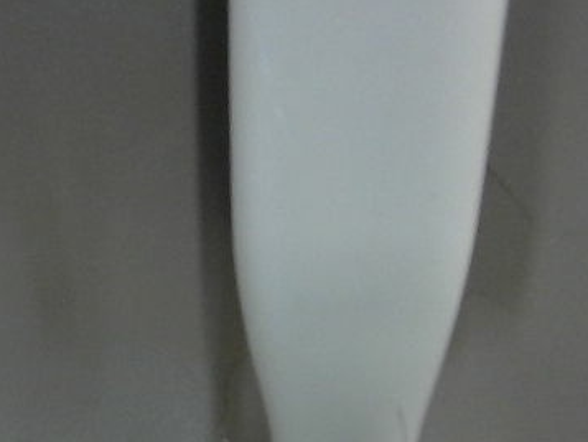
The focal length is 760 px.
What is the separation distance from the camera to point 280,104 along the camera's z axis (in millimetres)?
146

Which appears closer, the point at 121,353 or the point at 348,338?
the point at 348,338

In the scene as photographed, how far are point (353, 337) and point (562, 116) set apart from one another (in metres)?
0.07

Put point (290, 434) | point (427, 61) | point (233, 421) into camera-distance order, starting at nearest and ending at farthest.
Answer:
point (427, 61) < point (290, 434) < point (233, 421)

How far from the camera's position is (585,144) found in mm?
174

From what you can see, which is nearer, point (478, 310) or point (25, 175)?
point (25, 175)

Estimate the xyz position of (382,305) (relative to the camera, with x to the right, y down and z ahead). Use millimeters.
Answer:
(18, 18, 160)

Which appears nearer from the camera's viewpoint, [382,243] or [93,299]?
[382,243]

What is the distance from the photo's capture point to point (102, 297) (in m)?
0.17

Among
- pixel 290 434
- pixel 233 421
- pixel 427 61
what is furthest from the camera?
pixel 233 421

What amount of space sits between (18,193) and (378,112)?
0.08 metres

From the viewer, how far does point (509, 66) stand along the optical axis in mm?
167

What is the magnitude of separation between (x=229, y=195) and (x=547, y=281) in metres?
0.08

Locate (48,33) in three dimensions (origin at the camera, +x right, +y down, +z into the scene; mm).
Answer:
(-51, -39, 154)

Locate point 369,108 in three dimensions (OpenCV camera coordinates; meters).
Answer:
(0.014, -0.021, 0.145)

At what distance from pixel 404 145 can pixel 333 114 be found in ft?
0.05

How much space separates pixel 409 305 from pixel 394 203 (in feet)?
0.08

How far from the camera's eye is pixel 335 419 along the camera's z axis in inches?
6.55

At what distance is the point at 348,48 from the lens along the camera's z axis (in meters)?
0.14

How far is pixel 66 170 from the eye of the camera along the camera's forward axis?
0.16 metres

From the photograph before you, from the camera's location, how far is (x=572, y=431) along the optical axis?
200 millimetres

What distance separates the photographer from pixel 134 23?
156mm
